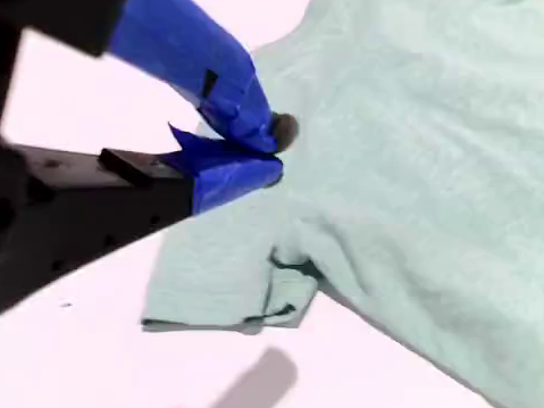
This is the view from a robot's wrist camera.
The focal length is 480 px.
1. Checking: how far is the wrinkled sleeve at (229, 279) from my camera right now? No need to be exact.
approximately 7 inches
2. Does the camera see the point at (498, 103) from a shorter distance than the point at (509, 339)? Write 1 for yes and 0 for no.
0
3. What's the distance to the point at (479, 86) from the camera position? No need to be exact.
approximately 7 inches
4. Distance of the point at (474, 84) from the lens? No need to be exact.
approximately 7 inches
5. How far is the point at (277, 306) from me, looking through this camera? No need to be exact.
approximately 7 inches
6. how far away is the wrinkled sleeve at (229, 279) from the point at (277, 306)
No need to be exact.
approximately 1 inch
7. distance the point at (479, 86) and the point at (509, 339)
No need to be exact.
approximately 4 inches
